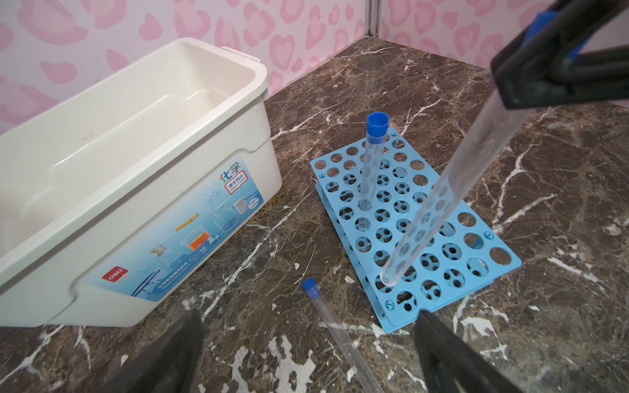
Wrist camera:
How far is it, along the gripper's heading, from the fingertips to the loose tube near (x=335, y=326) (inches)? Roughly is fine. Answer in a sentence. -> The approach depth from the fingertips to the loose tube near (x=335, y=326) is about 4 in.
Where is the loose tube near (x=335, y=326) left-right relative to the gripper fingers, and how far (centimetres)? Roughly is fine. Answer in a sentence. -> To line the gripper up with the loose tube near (x=335, y=326), it needs to move 3 cm right.
